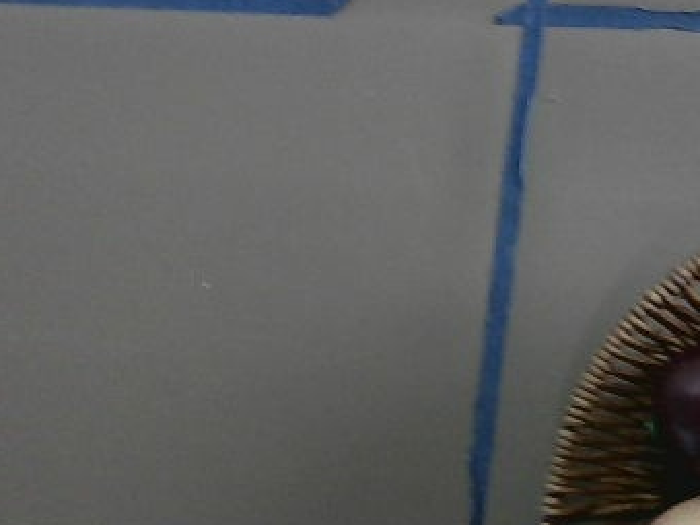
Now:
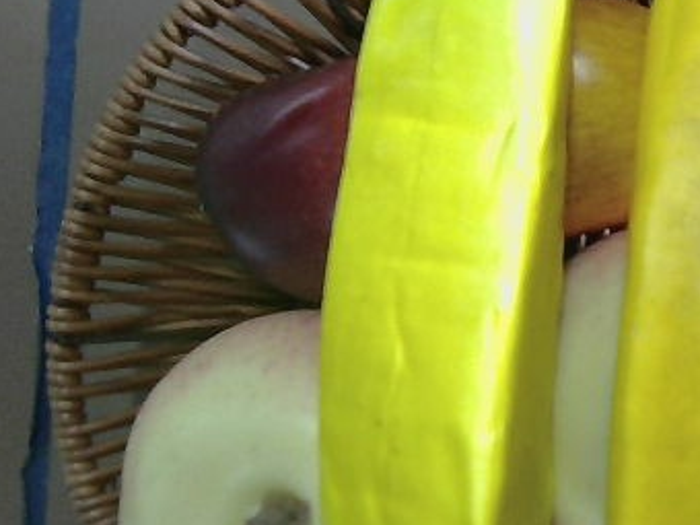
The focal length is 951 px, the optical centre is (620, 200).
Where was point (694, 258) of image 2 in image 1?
out of view
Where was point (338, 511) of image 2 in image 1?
out of view
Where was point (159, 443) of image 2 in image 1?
out of view
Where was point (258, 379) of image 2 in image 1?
out of view
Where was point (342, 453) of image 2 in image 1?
out of view
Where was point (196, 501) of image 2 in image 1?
out of view
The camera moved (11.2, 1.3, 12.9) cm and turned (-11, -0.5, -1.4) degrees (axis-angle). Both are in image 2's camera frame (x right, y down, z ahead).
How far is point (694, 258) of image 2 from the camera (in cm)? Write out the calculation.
Match in image 1: out of view, so can't triangulate
Depth by eye ≈ 14.5 cm
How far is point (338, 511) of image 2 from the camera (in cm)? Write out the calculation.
Match in image 1: out of view, so can't triangulate
Depth by eye ≈ 15.5 cm
